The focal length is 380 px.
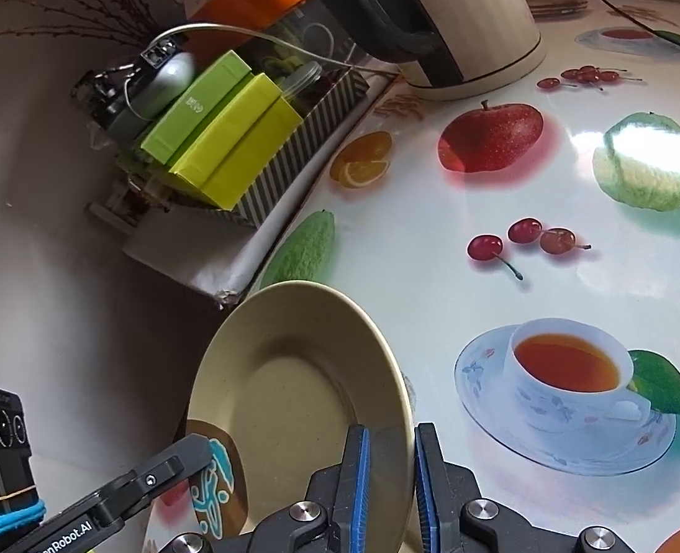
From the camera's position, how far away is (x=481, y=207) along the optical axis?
222mm

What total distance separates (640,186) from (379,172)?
0.199 metres

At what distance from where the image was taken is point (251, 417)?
0.169 meters

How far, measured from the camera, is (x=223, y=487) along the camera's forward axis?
16.5 centimetres

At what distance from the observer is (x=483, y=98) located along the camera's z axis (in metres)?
0.283

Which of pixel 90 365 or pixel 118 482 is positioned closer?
pixel 118 482

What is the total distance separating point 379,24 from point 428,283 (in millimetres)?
174

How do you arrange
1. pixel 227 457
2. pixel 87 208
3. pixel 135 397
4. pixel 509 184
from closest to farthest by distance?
pixel 227 457 → pixel 509 184 → pixel 87 208 → pixel 135 397

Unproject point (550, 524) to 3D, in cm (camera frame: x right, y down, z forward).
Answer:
(8.4, 9.8, 11.2)

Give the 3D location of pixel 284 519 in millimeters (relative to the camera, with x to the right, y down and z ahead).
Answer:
(-13, 51, 69)

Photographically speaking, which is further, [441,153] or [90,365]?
[90,365]

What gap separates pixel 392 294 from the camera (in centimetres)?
22.9

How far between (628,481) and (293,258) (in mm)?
277

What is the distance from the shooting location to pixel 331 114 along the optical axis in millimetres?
408

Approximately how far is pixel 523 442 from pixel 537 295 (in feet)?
0.239

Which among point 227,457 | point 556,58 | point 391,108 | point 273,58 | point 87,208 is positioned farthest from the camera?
point 87,208

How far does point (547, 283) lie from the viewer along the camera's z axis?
0.171 metres

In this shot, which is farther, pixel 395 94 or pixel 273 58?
pixel 273 58

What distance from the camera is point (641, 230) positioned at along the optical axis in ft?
0.492

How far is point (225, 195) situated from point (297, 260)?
0.156 meters

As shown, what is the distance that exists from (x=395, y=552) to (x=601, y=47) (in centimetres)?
39.2

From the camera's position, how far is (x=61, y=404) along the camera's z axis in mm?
811

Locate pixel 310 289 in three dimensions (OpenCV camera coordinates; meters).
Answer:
(-0.012, 0.005, 0.156)
